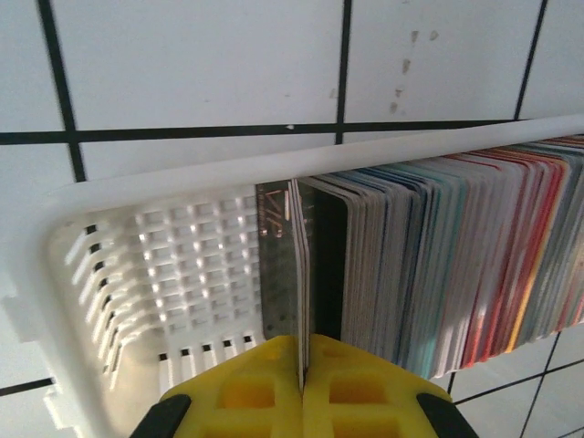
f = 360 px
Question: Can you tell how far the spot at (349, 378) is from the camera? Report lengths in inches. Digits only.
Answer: 2.8

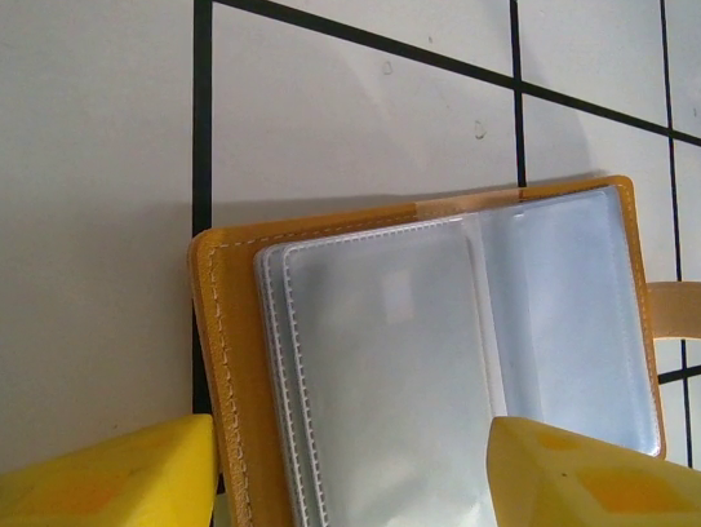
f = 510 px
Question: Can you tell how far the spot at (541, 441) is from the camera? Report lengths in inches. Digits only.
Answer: 3.2

